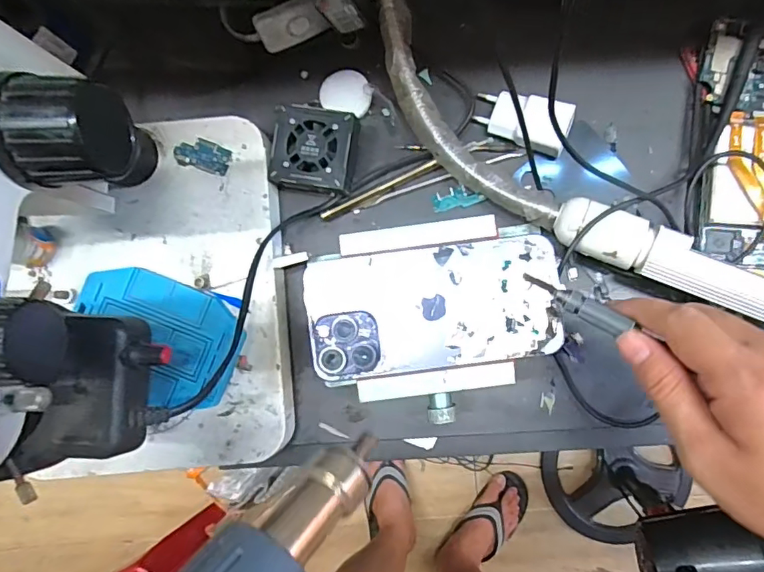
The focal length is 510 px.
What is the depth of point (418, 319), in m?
0.320
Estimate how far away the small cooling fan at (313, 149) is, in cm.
38.5
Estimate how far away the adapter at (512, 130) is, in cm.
38.1
